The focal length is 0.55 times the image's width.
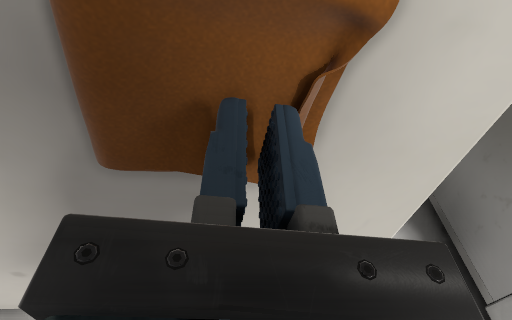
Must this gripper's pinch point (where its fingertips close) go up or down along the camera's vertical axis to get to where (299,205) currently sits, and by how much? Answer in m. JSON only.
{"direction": "down", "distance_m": 0.025}

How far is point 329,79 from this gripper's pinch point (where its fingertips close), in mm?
44

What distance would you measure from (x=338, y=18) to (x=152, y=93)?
84 millimetres

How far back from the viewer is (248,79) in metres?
0.13

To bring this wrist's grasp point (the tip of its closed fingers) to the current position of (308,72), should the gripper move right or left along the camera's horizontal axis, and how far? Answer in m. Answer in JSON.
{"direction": "right", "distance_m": 0.025}

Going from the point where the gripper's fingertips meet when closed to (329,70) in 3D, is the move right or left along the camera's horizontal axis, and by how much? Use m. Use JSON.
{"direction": "right", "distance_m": 0.033}

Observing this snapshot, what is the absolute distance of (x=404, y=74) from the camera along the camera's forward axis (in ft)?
0.46

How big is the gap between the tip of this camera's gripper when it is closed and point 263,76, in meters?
0.03

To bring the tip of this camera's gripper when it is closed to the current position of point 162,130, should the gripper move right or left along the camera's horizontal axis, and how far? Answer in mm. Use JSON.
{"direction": "left", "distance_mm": 46}

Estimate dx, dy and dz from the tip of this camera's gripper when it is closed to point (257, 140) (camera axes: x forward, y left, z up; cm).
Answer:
(2.5, -0.2, -0.1)

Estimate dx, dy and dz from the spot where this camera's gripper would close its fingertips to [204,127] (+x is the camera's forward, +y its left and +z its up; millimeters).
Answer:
(18, 25, 5)

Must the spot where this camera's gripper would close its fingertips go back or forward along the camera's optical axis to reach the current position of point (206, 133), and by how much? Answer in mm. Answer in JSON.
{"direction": "forward", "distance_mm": 19}

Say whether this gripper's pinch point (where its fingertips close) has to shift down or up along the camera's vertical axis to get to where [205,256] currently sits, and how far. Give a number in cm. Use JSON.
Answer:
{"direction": "down", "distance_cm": 3.2}

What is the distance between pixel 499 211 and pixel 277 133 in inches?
17.79

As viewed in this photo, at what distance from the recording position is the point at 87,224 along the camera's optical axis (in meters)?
0.06

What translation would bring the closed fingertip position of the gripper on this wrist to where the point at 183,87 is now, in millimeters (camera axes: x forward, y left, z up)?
(1, 32, 22)

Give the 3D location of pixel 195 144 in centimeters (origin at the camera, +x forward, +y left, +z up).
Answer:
(15.3, 3.2, 0.8)

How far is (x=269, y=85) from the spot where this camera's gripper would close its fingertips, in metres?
0.03

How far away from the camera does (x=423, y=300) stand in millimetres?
64

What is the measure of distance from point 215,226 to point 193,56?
3.23 inches
